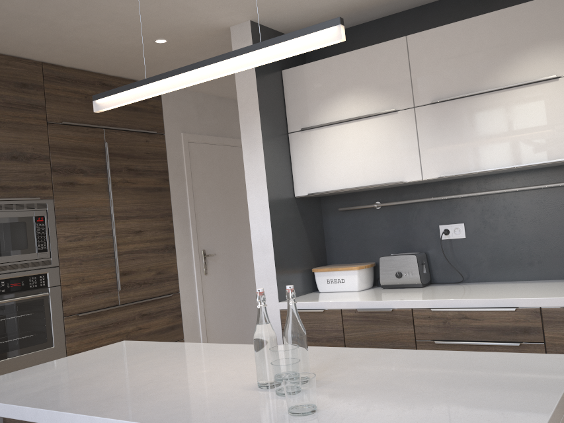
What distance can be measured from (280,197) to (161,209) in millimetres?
1394

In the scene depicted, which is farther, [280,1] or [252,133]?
[252,133]

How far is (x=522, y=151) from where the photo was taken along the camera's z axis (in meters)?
2.86

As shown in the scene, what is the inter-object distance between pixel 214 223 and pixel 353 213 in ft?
5.42

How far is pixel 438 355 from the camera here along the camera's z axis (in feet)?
5.74

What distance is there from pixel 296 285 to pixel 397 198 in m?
0.81

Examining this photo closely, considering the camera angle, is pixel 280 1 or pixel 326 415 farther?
pixel 280 1

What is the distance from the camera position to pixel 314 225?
3778 millimetres

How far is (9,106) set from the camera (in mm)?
3569

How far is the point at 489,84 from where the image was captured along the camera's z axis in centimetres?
294

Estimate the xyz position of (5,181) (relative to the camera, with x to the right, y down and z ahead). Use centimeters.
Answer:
(-165, -18, 351)

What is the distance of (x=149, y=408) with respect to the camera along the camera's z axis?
1.53 metres

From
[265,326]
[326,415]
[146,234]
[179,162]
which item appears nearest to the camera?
[326,415]

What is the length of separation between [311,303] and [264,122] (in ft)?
3.53

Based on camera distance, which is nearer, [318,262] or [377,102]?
[377,102]

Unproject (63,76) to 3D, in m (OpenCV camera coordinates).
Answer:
(-1.46, -0.90, 3.91)

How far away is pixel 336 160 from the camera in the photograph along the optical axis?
344cm

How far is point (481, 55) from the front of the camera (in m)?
2.95

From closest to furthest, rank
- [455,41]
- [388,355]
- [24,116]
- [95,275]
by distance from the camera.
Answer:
[388,355] < [455,41] < [24,116] < [95,275]

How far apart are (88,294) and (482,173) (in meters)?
2.59

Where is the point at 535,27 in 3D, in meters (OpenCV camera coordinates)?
(1.23, -0.89, 2.81)

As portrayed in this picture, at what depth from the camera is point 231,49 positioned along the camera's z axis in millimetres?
3935

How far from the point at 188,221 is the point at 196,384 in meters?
3.13
